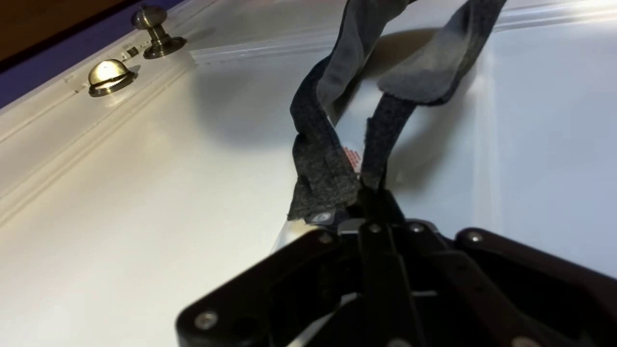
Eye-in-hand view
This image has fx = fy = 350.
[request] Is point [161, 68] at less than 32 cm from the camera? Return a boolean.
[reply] false
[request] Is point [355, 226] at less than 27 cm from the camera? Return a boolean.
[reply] true
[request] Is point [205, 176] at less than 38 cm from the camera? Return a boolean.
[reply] true
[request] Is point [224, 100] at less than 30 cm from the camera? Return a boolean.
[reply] false
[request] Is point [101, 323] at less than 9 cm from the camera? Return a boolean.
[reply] false
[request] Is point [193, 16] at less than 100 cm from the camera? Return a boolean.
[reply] true
